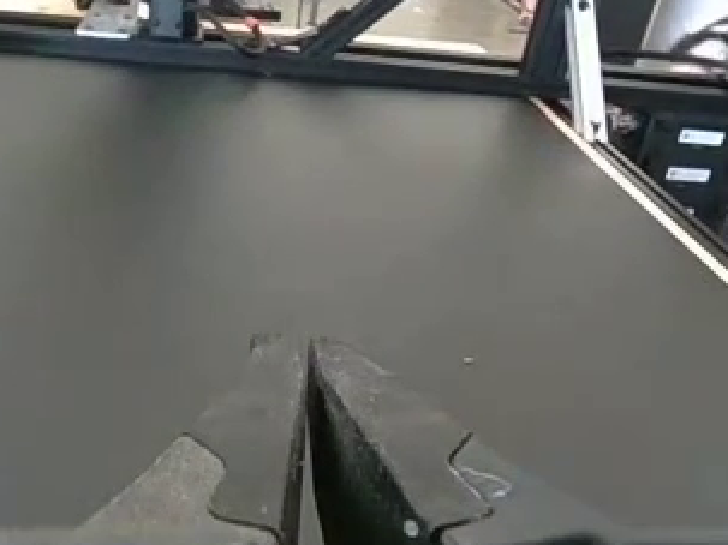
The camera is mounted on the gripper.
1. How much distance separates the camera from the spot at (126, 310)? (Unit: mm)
364 millimetres
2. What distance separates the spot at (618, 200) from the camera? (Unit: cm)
58.4 centimetres
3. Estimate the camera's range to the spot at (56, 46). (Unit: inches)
26.6 inches
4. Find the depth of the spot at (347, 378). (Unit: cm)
9.1 centimetres
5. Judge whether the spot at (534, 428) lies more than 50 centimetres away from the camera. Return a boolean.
false
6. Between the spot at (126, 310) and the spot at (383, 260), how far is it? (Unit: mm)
152 millimetres
